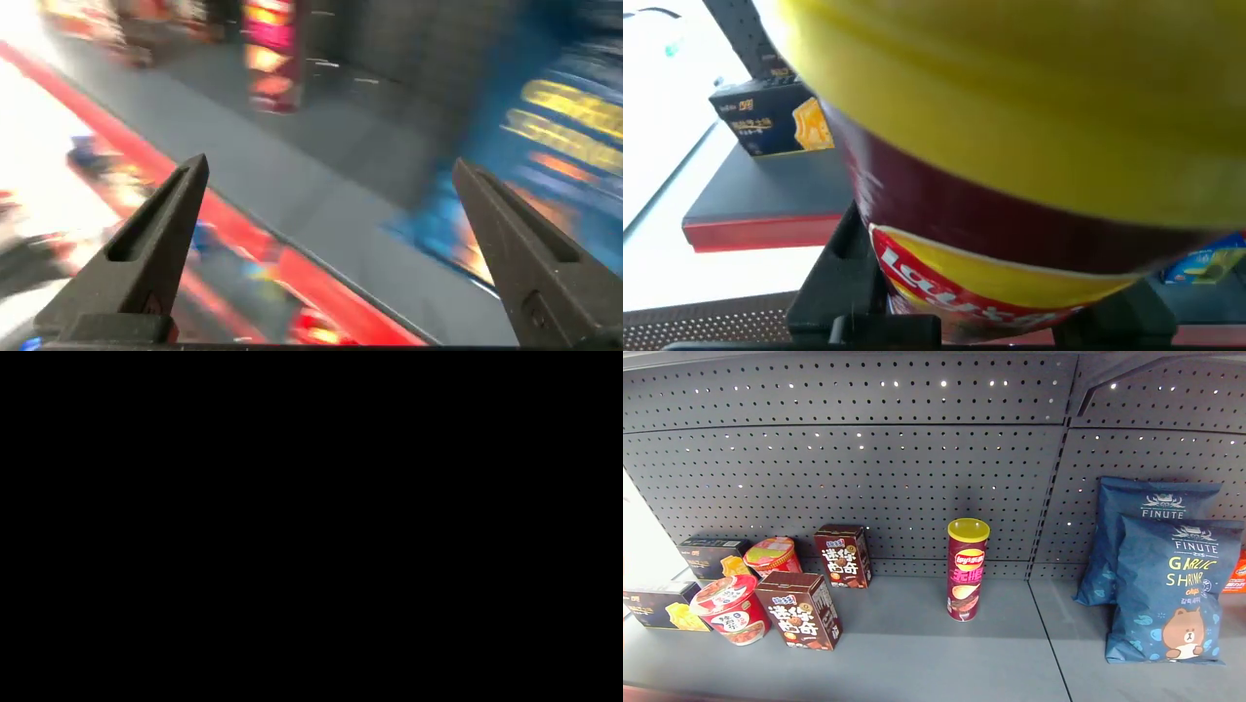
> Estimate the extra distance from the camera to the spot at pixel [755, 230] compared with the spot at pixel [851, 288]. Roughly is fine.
31 cm
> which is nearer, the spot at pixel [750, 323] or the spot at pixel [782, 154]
the spot at pixel [750, 323]
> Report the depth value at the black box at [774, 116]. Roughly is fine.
41 cm
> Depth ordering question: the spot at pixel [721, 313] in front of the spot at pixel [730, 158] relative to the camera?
yes
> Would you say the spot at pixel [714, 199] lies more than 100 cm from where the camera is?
no
